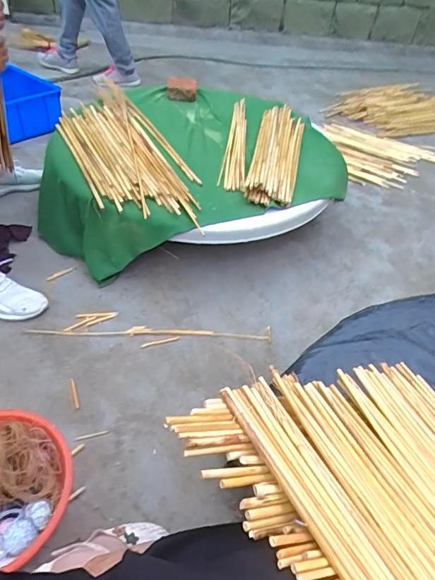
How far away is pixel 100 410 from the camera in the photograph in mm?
927

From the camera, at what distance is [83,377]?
987 millimetres

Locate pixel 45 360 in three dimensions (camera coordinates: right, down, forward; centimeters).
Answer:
(-39.6, 16.3, 100.2)

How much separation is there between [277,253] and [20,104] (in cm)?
124.3

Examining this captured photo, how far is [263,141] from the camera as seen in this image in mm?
1406

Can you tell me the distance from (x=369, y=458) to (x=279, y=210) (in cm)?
81.2

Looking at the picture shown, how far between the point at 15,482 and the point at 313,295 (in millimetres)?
883

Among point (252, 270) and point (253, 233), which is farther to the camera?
point (252, 270)

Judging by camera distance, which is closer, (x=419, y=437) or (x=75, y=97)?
(x=419, y=437)

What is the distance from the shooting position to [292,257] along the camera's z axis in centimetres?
141.5

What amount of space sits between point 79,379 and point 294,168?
0.883 metres

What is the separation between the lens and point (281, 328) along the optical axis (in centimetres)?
115.0

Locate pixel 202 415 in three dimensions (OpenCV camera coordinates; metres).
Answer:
(-0.018, 0.145, 0.502)

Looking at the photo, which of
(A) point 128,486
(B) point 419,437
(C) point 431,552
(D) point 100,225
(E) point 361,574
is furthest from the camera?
(D) point 100,225

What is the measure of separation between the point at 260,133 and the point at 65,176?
671mm

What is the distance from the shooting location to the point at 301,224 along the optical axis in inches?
48.79

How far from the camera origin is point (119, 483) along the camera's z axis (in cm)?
79.9

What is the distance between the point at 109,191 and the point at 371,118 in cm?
186.3

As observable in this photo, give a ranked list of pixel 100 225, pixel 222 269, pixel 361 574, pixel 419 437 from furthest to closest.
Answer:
pixel 222 269 → pixel 100 225 → pixel 419 437 → pixel 361 574

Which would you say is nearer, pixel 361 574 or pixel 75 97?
pixel 361 574

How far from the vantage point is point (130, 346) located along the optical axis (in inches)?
41.91

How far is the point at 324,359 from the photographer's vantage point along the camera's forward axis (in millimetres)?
789

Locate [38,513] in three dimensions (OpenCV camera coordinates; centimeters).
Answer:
(-28.8, 36.0, 70.1)
